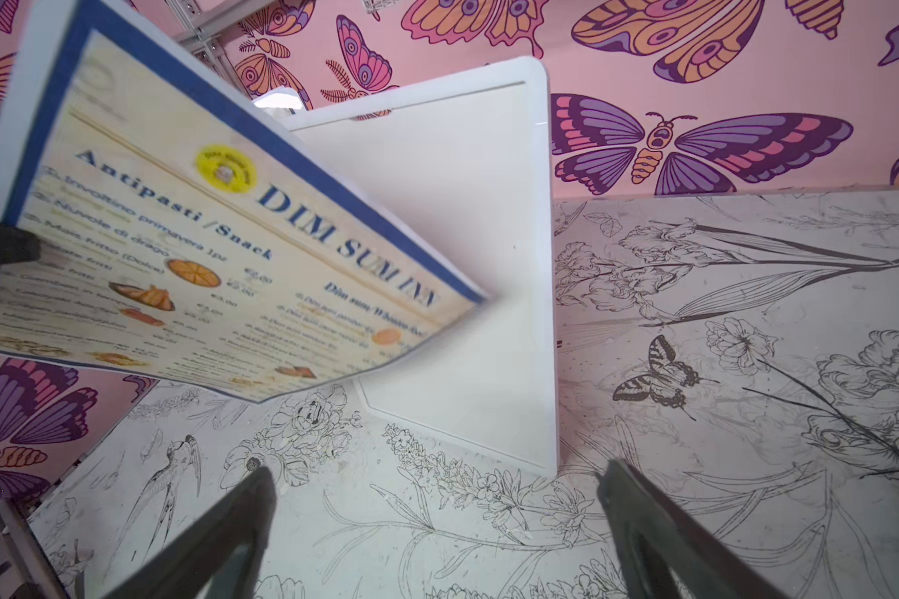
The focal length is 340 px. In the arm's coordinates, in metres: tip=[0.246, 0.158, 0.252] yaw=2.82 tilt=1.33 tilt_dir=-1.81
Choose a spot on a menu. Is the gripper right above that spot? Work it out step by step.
Menu: pixel (220, 273)
Going straight down, the gripper lands: below the image
Gap right in the image ~ -0.108 m
Gap up in the image ~ 0.097 m
Image right, in the arm's axes = (cos(yaw), sin(yaw)) = (cos(2.82), sin(2.82)) = (-0.949, 0.316)
Image up, in the arm's axes = (-sin(yaw), cos(yaw)) = (-0.316, -0.949)
Move = gap right * image right + gap up * image up = -0.108 * (-0.949, 0.316) + 0.097 * (-0.316, -0.949) = (0.072, -0.126) m
New position = tip + move = (0.246, 0.158) + (0.072, -0.126) = (0.318, 0.032) m
Length of the move = sqrt(0.072**2 + (-0.126)**2) = 0.145 m
Lined up (within 0.02 m)? 0.145 >= 0.02, so no
